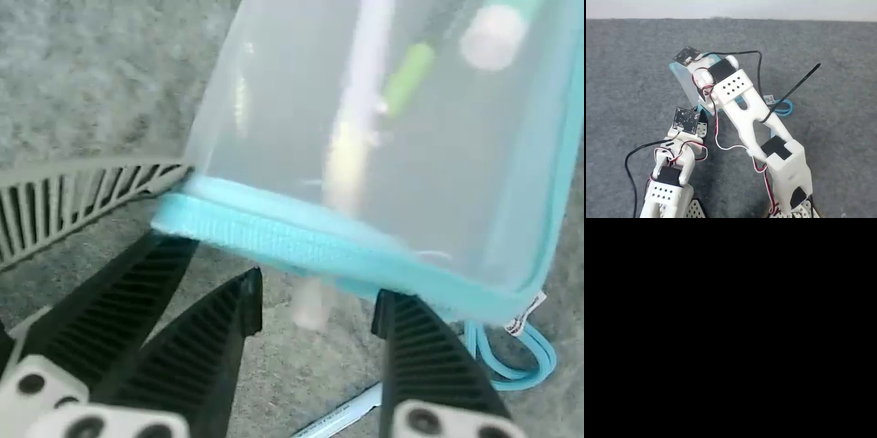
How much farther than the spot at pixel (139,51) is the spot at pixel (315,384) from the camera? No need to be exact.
Approx. 6 cm
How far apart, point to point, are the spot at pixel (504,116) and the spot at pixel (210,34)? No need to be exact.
Approx. 14 cm
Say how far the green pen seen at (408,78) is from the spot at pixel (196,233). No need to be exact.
Approx. 12 cm
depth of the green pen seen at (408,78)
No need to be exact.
Approx. 18 cm
